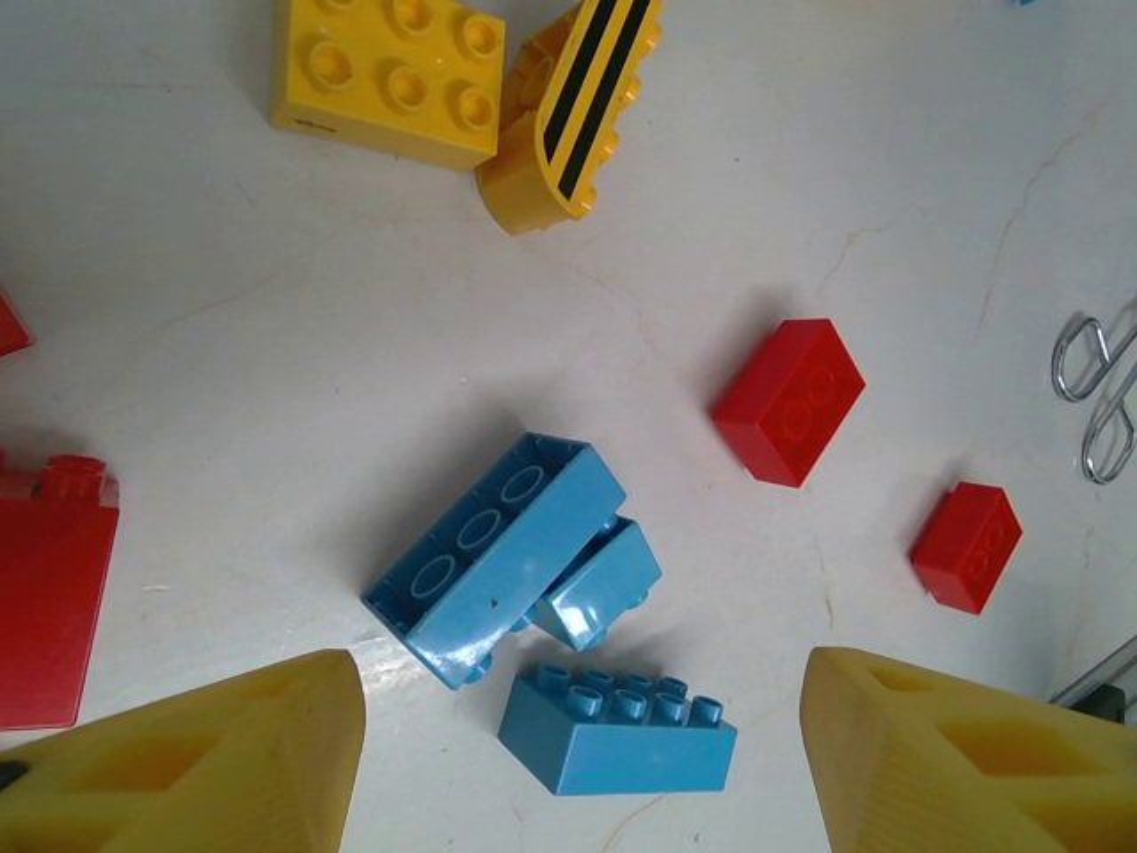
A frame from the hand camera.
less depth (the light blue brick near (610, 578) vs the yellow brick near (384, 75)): yellow brick
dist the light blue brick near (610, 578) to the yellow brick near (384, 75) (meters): 0.128
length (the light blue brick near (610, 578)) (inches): 1.3
